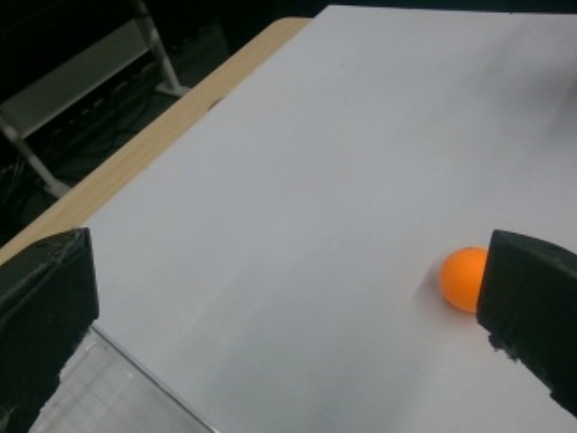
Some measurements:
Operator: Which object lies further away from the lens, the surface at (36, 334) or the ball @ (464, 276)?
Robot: The ball @ (464, 276), it's more distant.
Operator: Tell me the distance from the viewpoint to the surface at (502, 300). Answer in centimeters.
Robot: It's 7.8 cm away.
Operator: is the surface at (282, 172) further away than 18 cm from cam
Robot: yes
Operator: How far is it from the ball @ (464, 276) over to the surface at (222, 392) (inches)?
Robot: Just about 6.7 in.
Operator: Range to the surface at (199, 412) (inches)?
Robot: Approximately 9.8 in.
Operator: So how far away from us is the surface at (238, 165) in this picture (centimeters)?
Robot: Depth: 40.5 cm.
